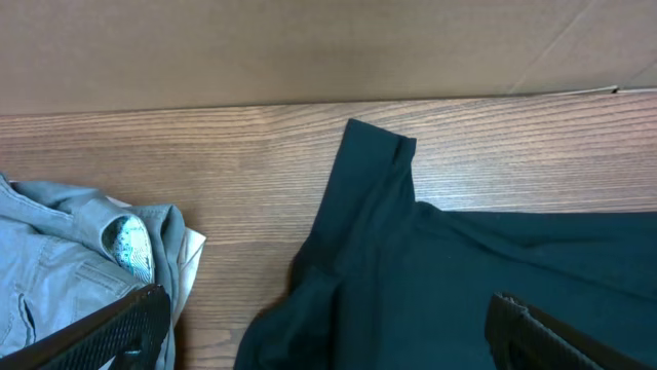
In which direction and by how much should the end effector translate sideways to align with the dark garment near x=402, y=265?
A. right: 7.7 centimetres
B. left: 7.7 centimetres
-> A
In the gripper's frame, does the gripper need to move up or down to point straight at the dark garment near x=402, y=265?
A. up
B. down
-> B
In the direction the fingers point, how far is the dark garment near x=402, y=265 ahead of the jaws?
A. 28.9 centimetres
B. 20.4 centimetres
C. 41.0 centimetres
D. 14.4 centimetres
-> B
